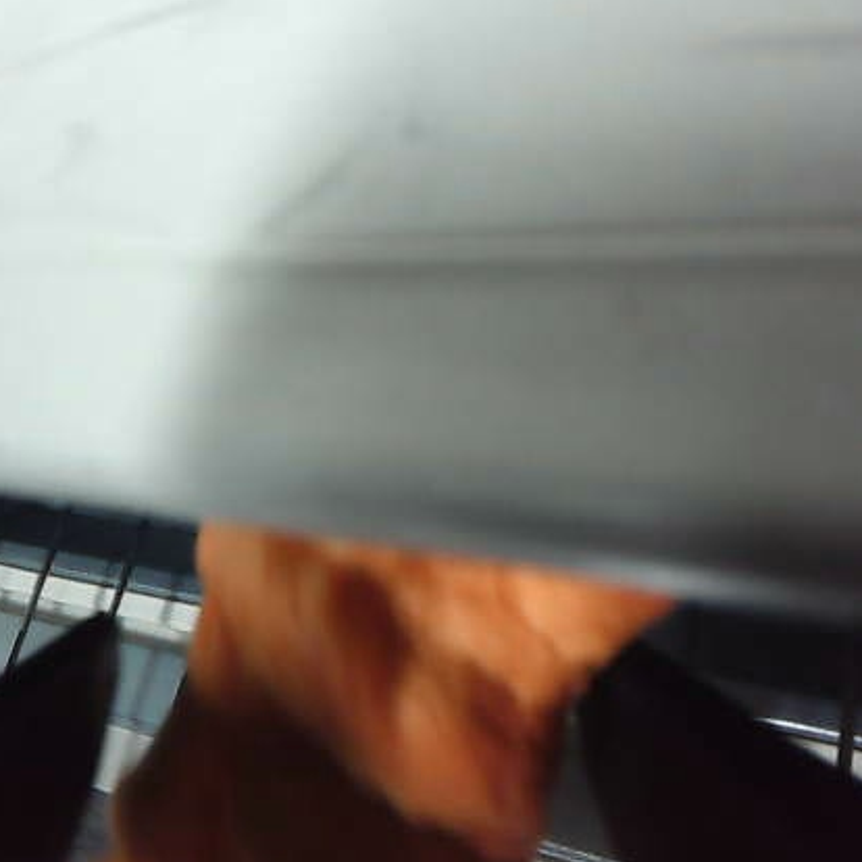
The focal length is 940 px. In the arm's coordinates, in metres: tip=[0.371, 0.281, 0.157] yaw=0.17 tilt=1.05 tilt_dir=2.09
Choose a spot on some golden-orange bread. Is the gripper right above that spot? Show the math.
Golden-orange bread: at (373, 702)
Where the gripper would land: (344, 638)
Gap right in the image: about 0.014 m
Gap up in the image: about -0.016 m
Image right, in the arm's axes = (cos(yaw), sin(yaw)) = (cos(0.17), sin(0.17)) = (0.986, 0.169)
Image up, in the arm's axes = (-sin(yaw), cos(yaw)) = (-0.169, 0.986)
Move = gap right * image right + gap up * image up = 0.014 * (0.986, 0.169) + (-0.016) * (-0.169, 0.986) = (0.017, -0.013) m
Target = tip + move = (0.371, 0.281) + (0.017, -0.013) = (0.388, 0.268) m
Distance to move = sqrt(0.017^2 + (-0.013)^2) = 0.021 m
Lined up (within 0.02 m)? 0.021 >= 0.02, so no
